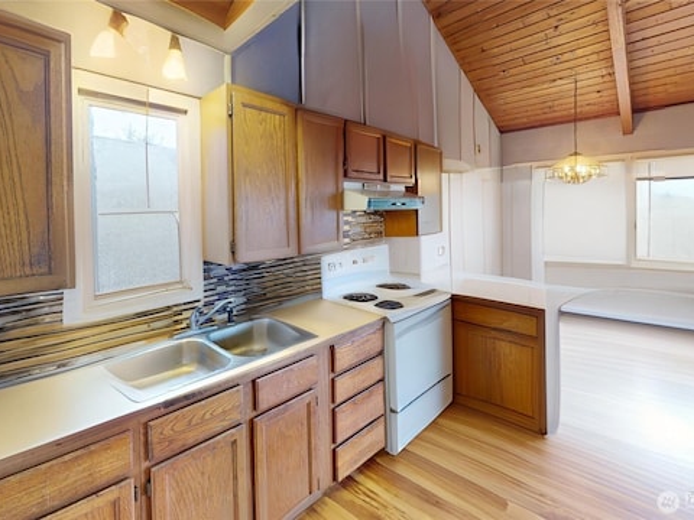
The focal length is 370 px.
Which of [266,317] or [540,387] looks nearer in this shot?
[266,317]

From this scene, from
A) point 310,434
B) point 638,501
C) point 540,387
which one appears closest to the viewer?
point 310,434

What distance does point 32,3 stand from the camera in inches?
49.6

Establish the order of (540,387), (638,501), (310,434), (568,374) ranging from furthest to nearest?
(568,374), (540,387), (638,501), (310,434)

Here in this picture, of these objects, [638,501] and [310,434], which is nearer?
[310,434]

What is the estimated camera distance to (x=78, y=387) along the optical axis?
1241 mm

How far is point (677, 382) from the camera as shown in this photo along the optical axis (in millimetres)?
3545

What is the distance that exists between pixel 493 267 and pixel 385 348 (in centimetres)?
155

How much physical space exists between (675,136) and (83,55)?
222 inches

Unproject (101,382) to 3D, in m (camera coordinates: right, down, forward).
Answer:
(-0.93, 0.46, 1.29)

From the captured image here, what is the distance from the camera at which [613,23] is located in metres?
3.48

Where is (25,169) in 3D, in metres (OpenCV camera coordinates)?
(-0.96, -0.27, 0.99)

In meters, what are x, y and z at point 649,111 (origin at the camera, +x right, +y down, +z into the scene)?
(3.41, -1.70, 4.66)

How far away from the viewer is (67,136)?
3.55ft

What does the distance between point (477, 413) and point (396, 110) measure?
2390 mm

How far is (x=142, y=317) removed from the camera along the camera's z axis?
1.67m

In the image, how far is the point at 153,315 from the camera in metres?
1.72

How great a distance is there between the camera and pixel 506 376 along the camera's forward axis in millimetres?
2746

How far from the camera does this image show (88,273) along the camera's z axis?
149cm

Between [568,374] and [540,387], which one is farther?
[568,374]

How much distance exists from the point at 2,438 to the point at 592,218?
21.0 ft

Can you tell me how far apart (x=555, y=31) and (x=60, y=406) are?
15.5ft

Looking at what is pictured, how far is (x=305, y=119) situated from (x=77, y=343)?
1572mm
